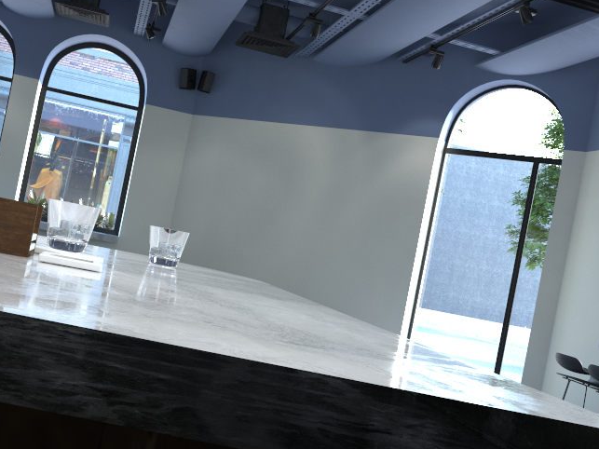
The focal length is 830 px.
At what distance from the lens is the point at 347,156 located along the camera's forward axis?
9.17 meters

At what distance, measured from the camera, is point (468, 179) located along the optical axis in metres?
8.66

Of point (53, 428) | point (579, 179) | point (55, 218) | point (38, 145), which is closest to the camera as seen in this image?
point (55, 218)

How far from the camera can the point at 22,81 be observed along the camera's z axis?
32.4 feet

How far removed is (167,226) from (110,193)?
3.12 feet

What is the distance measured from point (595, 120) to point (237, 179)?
411 centimetres

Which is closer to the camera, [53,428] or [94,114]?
[53,428]

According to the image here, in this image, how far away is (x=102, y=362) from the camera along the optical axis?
1.03 meters

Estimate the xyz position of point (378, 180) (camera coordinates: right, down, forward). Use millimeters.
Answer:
(853, -477, 8939)

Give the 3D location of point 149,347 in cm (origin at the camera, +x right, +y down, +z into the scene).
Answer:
(-23, 19, 124)

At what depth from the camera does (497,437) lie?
1.03m

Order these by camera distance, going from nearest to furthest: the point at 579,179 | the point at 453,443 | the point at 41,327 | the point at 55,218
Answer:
the point at 453,443 < the point at 41,327 < the point at 55,218 < the point at 579,179

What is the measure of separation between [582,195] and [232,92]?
172 inches

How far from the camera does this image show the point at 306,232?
30.5 ft

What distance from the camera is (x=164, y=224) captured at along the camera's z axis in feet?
33.8

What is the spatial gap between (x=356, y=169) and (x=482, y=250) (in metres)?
1.63

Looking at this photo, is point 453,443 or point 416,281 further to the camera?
point 416,281

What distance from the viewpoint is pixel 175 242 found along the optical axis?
7.27ft

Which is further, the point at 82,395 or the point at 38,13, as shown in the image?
the point at 38,13

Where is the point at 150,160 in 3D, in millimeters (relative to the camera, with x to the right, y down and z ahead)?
(-1856, -794, 10248)

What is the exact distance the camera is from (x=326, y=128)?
935 cm

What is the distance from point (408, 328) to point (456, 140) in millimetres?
2050

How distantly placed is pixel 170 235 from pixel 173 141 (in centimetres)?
828
